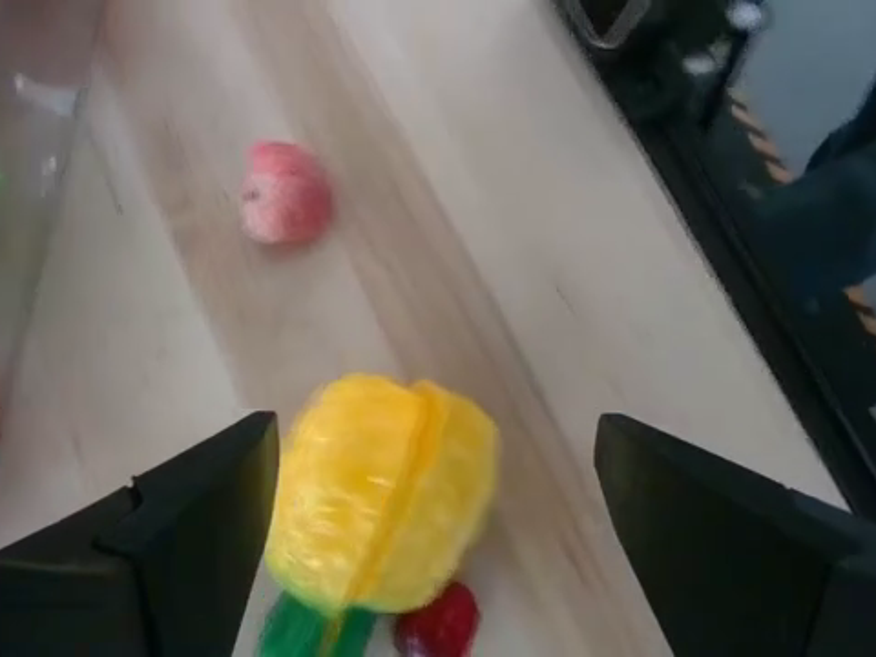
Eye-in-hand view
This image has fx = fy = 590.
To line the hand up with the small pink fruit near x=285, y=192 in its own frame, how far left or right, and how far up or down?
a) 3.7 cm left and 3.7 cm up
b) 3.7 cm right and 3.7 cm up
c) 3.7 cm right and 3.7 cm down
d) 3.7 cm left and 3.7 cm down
a) 3.7 cm left and 3.7 cm up
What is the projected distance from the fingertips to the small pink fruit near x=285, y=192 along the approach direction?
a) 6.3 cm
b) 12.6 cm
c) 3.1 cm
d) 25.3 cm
a) 6.3 cm
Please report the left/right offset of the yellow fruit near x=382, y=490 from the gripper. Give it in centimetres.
1.1 cm left
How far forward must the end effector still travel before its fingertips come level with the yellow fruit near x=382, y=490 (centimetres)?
0.5 cm
